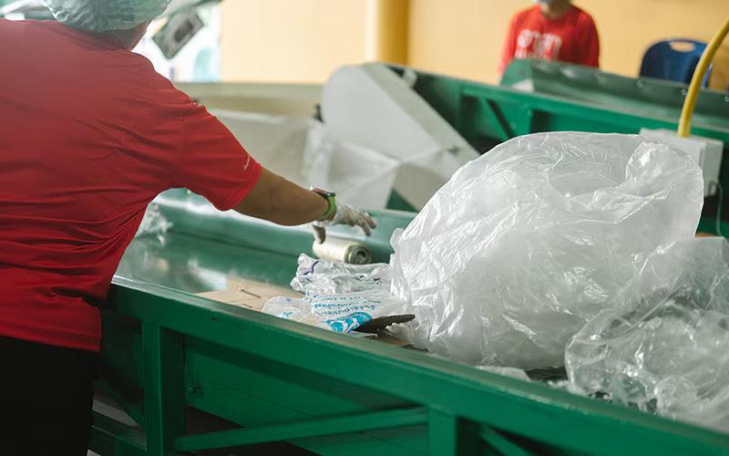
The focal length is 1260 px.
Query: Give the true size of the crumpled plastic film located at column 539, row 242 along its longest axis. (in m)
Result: ~0.68 m
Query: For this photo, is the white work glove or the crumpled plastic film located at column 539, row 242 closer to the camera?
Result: the crumpled plastic film
